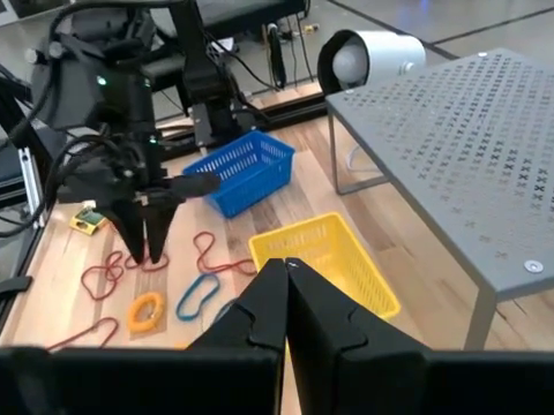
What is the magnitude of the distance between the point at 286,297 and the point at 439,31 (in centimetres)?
384.7

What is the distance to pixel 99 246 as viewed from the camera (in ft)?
1.876

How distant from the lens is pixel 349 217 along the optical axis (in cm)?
52.8

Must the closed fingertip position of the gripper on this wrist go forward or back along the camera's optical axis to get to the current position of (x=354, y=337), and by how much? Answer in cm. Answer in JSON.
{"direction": "back", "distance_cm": 4.8}

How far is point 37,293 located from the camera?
1.683 ft

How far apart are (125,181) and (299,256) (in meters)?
0.228

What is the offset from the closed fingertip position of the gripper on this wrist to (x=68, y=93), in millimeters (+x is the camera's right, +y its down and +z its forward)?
(-175, -114, 187)

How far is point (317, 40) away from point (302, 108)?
10.517 feet

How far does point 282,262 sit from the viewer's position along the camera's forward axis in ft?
0.330

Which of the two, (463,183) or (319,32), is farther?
(319,32)

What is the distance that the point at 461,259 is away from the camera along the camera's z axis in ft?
0.862

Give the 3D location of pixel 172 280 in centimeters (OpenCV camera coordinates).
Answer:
(-14.0, 9.8, 49.0)

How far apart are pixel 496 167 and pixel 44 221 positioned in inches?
27.29

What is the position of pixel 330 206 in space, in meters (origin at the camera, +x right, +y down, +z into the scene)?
(0.077, -0.001, 0.552)

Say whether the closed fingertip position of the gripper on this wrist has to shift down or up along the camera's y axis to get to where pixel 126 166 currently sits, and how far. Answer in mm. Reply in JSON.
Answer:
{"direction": "up", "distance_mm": 58}

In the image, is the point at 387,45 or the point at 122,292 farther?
the point at 387,45

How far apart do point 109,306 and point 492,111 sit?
496 millimetres

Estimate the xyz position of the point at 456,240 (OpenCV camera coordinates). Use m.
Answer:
(0.124, 0.023, 0.268)

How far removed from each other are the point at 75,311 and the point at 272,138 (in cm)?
39.0

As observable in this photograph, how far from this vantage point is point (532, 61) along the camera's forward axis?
45.2 centimetres

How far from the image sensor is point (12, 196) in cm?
72.6

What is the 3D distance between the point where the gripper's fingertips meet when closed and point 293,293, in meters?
0.026

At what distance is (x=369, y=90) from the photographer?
47.0 centimetres

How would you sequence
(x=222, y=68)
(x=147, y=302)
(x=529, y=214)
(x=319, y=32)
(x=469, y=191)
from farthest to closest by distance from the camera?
(x=319, y=32) → (x=222, y=68) → (x=147, y=302) → (x=469, y=191) → (x=529, y=214)

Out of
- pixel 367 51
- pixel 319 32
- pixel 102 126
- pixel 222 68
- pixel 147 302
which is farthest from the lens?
pixel 319 32

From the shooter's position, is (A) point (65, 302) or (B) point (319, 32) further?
(B) point (319, 32)

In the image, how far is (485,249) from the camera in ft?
0.843
